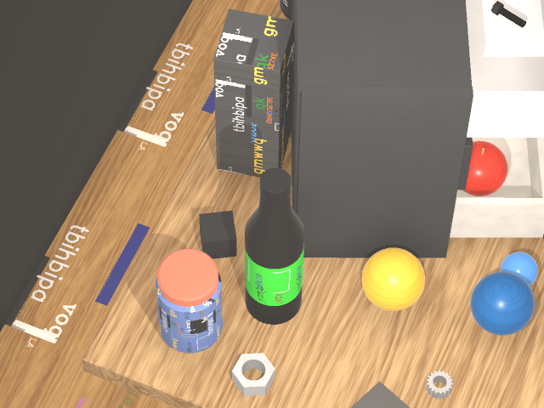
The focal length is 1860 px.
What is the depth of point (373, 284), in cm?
193.5
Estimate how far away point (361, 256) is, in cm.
201.0
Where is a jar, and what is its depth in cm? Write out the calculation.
Pixel: (189, 301)
Edge pixels: (158, 301), (221, 299)
Apparent size = sqrt((221 - 158)^2 + (301 - 299)^2) = 63 px
True size ≈ 6.5 cm
Depth = focal length * true size / apparent size = 1860 * 6.5 / 63 = 191.9 cm
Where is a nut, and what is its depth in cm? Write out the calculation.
Pixel: (253, 363)
Edge pixels: (232, 374), (274, 374)
Apparent size = 274 - 232 = 42 px
True size ≈ 4.3 cm
Depth = focal length * true size / apparent size = 1860 * 4.3 / 42 = 190.4 cm
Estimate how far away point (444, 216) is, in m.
1.942
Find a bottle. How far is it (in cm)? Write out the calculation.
Pixel: (274, 252)
Edge pixels: (245, 246), (303, 246)
Apparent size = 303 - 245 = 58 px
True size ≈ 5.9 cm
Depth = focal length * true size / apparent size = 1860 * 5.9 / 58 = 189.2 cm
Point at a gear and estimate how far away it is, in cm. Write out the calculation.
Pixel: (442, 379)
Edge pixels: (439, 370), (439, 399)
Apparent size = 399 - 370 = 29 px
True size ≈ 3.0 cm
Depth = focal length * true size / apparent size = 1860 * 3.0 / 29 = 192.4 cm
